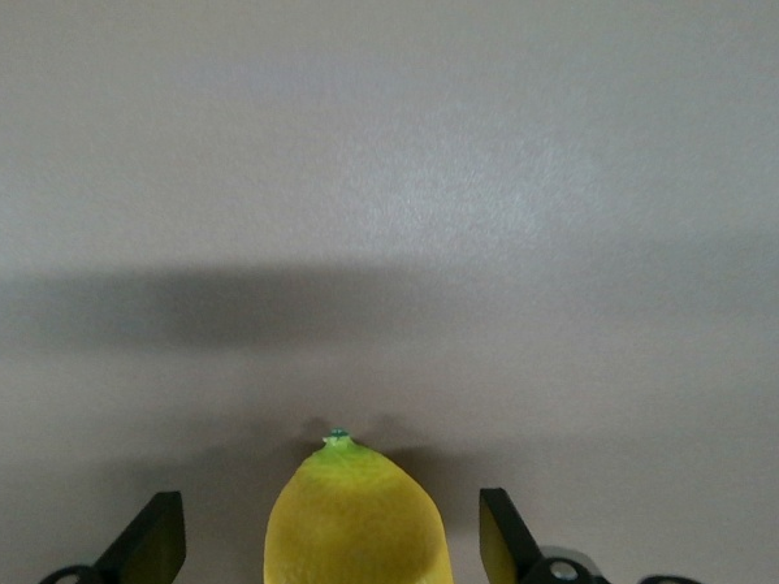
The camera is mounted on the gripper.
| the lemon at (x=356, y=545) left-right offset | Right: 0.3 inches |
